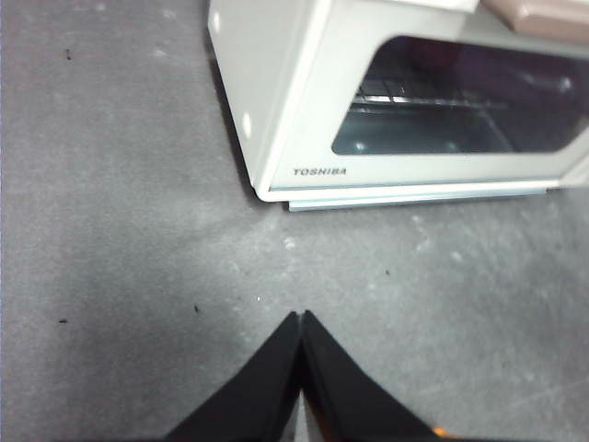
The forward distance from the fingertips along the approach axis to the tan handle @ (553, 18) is 10.8cm.
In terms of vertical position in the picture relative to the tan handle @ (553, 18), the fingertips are further down.
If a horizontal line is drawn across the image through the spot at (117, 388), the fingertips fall above it.
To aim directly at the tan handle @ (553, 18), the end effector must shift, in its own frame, up.
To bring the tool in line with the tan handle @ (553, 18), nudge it right.
